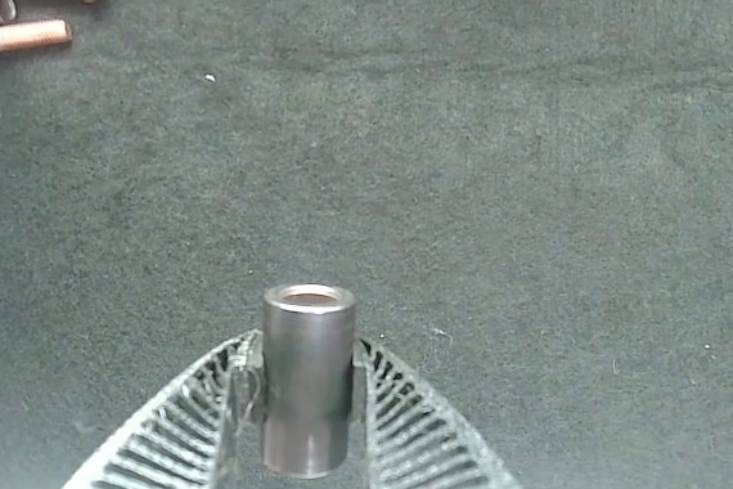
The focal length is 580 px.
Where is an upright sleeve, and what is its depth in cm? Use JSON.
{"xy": [310, 399], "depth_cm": 11.6}
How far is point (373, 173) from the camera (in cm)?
23.4
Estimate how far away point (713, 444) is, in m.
0.20
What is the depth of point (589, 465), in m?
0.20
